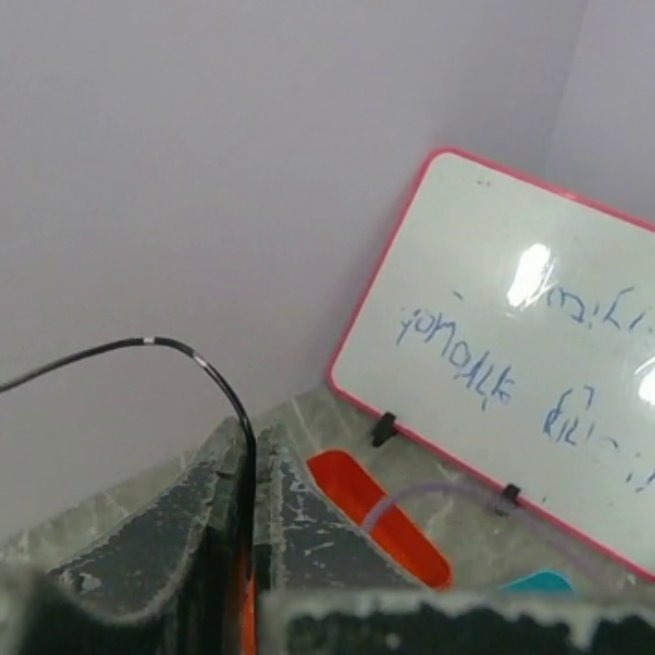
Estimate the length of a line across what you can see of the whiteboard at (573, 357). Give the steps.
Real span ≈ 28.3 cm
Edges: (511, 482), (640, 224)
Span in pixels = √((640 - 511)² + (482 - 224)²) = 288 px
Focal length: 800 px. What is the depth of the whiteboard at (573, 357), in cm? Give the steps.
Distance from the camera = focal length · real span / span in pixels = 800 · 28.3 / 288 = 78.6 cm
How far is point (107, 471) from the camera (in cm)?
82.2
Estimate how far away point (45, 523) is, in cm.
80.0
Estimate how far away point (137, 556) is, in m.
0.082
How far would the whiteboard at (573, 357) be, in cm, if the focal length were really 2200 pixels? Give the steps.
Distance from the camera = focal length · real span / span in pixels = 2200 · 28.3 / 288 = 216.2 cm
